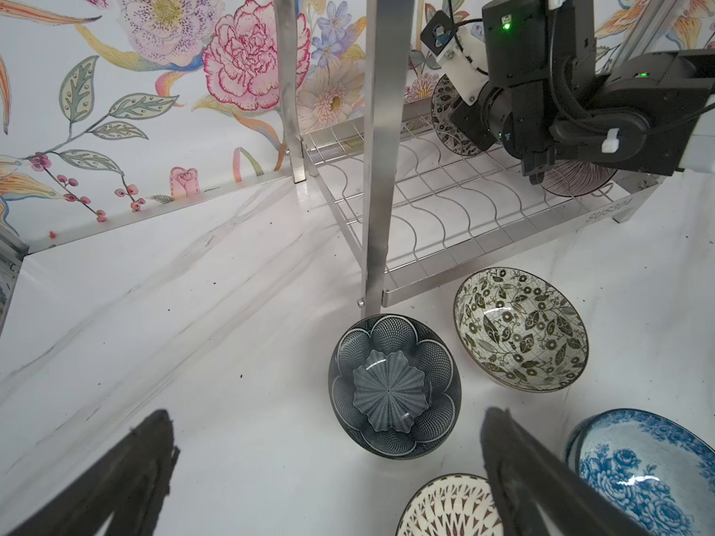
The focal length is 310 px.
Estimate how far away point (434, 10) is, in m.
0.489
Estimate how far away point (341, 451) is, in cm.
29.8
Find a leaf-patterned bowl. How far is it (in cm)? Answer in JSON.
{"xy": [520, 325], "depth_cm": 34.0}
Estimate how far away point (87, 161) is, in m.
0.455
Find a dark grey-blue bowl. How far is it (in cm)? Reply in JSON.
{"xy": [393, 366], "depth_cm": 32.3}
